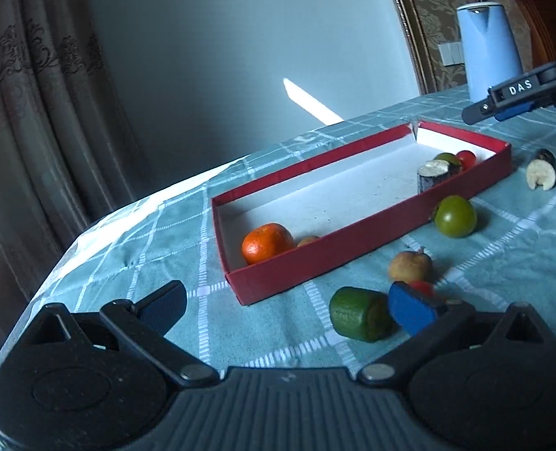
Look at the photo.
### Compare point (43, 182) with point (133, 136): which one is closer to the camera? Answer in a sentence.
Point (43, 182) is closer.

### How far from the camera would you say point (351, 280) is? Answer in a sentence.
The depth is 8.9 in.

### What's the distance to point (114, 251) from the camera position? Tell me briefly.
Somewhere near 17.0 in.

